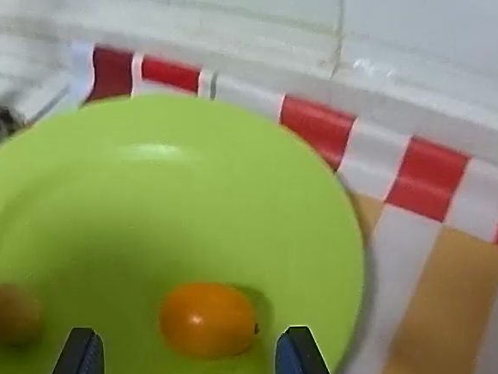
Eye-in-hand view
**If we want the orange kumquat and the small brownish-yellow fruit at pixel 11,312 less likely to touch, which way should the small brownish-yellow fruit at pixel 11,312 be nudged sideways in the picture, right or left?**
left

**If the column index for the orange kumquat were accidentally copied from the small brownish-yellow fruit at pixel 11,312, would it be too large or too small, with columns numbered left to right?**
too small

